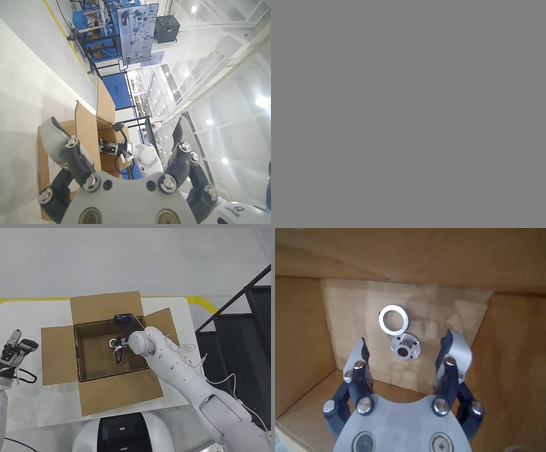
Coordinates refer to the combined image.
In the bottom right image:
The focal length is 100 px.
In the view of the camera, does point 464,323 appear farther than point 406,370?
No

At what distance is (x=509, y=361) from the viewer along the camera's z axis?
83 mm

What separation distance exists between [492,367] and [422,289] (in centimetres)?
13.4

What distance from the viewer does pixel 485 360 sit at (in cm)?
12.0

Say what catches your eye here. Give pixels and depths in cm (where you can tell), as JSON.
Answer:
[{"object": "flat silver ring", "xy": [394, 322]}, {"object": "flanged hub", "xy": [405, 350], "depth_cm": 17.2}]

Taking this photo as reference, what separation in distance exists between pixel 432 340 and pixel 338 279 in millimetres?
199

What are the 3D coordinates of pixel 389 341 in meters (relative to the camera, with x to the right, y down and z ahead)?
(-0.032, 0.009, 0.196)

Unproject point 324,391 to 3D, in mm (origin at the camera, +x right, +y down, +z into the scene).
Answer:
(-176, 117, 207)

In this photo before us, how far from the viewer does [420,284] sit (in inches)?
5.65

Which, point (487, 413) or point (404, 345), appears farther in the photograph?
point (404, 345)

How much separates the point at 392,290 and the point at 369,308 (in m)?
0.053

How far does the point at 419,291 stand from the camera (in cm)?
14.9

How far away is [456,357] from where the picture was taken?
3.04 inches

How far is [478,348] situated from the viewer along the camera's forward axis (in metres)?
0.141

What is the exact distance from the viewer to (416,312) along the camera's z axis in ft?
0.531

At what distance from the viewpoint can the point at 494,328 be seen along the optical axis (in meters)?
0.111

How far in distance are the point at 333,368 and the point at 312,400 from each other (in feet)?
0.270

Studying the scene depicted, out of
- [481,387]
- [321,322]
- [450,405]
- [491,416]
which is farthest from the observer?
[321,322]
